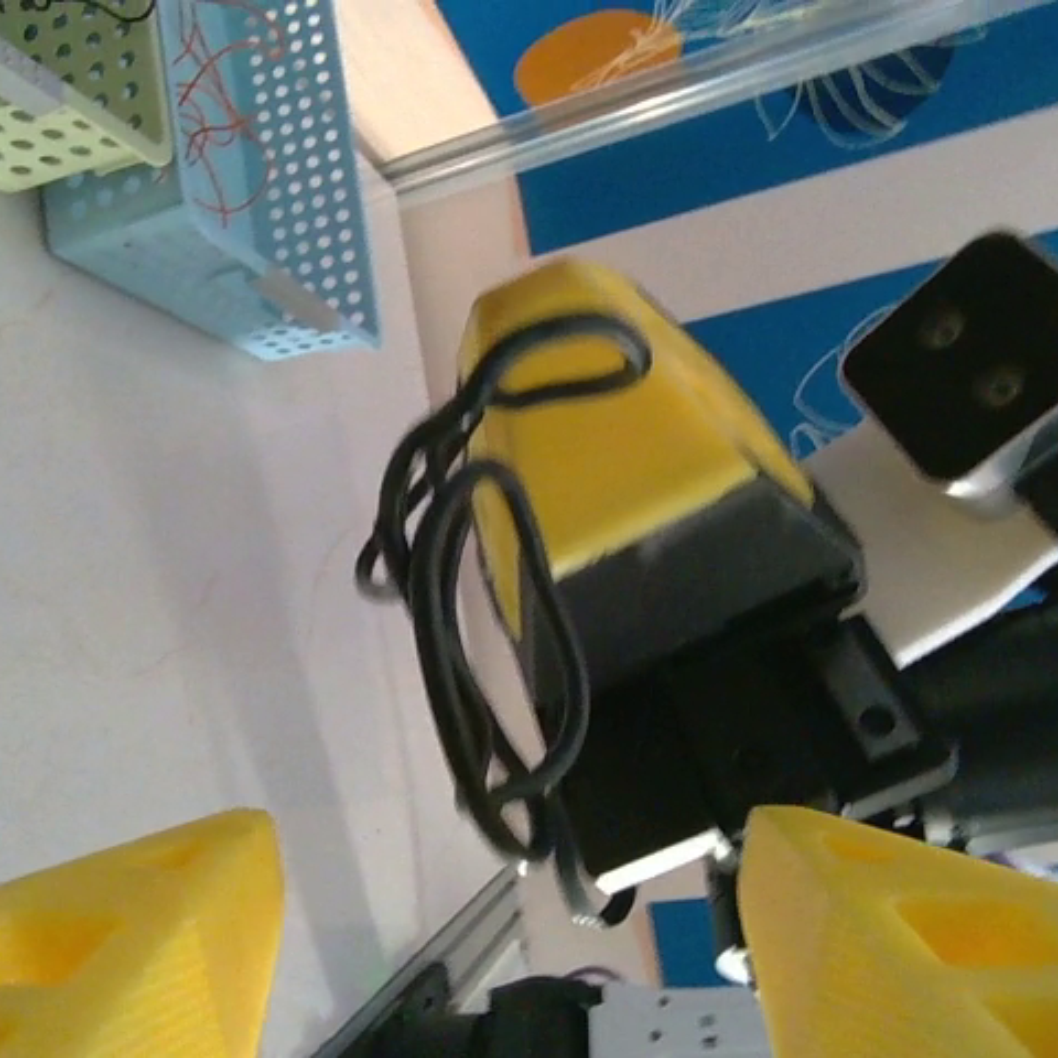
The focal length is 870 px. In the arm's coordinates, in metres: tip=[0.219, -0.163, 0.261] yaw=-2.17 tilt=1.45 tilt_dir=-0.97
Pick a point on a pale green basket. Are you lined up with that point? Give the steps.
Pale green basket: pixel (102, 120)
Spot straight below the gripper: left of the image
Offset right in the image ≈ -0.009 m (as if seen from straight overhead; perspective puts the point's pixel right of the landing spot)
Offset up in the image ≈ 0.298 m
Image right, in the arm's axes = (cos(yaw), sin(yaw)) = (cos(-2.17), sin(-2.17)) = (-0.564, -0.826)
Image up, in the arm's axes = (-sin(yaw), cos(yaw)) = (0.826, -0.564)
Move = offset right × image right + offset up × image up = -0.009 × (-0.564, -0.826) + 0.298 × (0.826, -0.564) = (0.251, -0.161) m
Goal = tip + move = (0.219, -0.163) + (0.251, -0.161) = (0.470, -0.324) m
Length of the move = √(0.251² + (-0.161)²) = 0.298 m
Lined up (within 0.02 m)? 0.298 ≥ 0.02, so no
